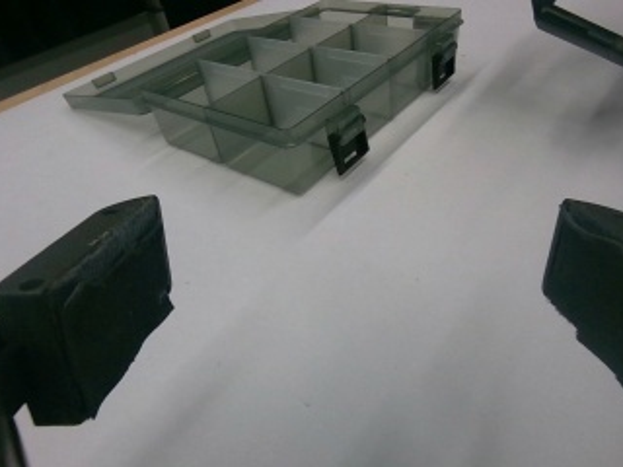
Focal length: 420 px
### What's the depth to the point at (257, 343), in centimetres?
About 16.6 centimetres

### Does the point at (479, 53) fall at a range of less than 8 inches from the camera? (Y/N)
N

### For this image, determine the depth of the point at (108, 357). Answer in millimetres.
About 75 millimetres

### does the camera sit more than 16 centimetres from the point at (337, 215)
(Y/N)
Y

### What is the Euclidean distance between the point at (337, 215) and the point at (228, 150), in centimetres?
About 8.3 centimetres

